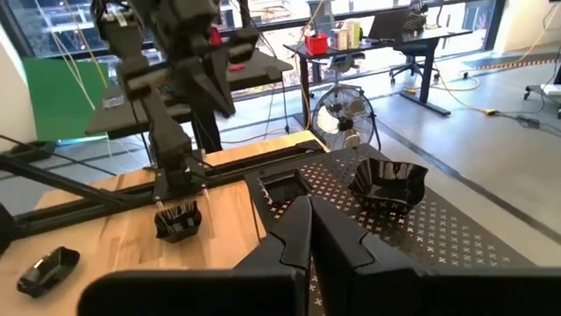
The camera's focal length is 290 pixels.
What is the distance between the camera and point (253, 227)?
Maybe 57.1 cm.
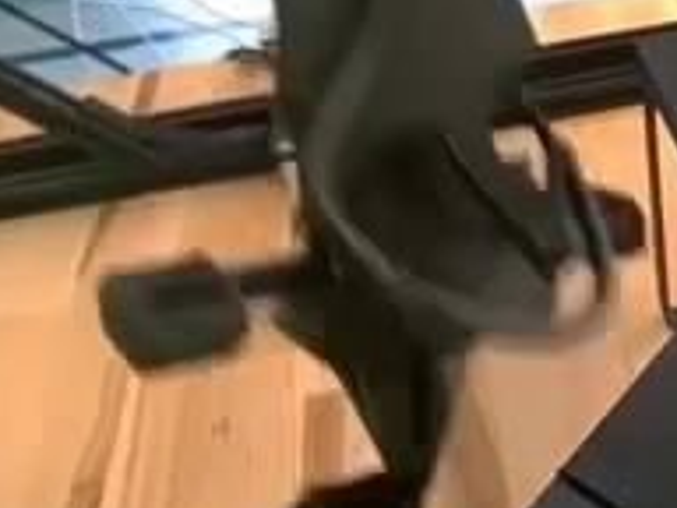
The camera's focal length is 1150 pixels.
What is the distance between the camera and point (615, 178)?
Maybe 66.2 cm.
